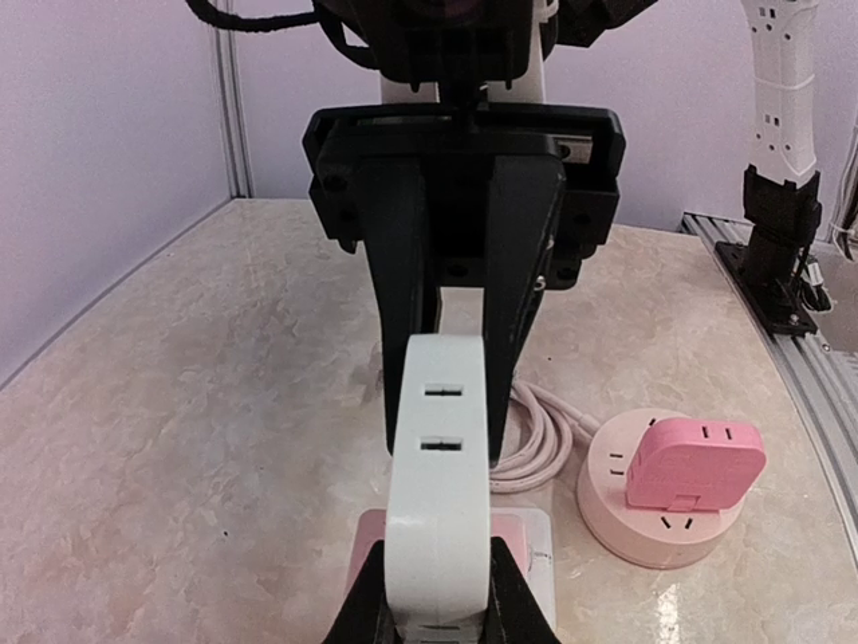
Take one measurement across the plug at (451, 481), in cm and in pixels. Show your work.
Physical size ≈ 1.5 cm
Opposite edges: (391, 479), (488, 483)
Size in pixels = √((488 - 391)² + (483 - 479)²) = 97 px
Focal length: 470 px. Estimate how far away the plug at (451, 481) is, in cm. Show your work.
Distance from the camera = focal length × physical size / size in pixels = 470 × 1.5 / 97 = 7.3 cm
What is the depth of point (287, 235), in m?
0.576
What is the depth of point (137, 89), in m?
0.491
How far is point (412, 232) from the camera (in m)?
0.119
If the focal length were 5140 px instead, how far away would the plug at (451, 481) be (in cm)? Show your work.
Distance from the camera = focal length × physical size / size in pixels = 5140 × 1.5 / 97 = 79.5 cm
